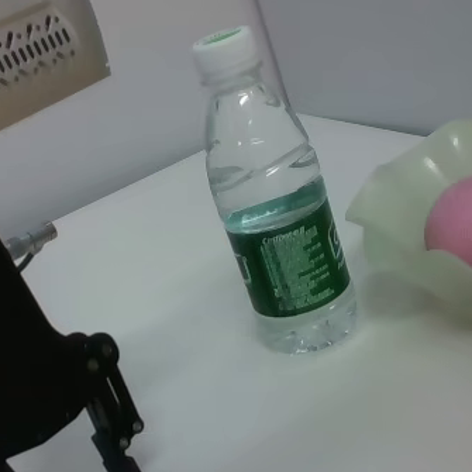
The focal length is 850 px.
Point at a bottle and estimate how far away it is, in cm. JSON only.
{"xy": [265, 178], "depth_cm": 43.7}
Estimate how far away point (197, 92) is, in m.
0.887
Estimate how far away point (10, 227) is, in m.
0.869
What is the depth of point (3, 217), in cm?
86.3
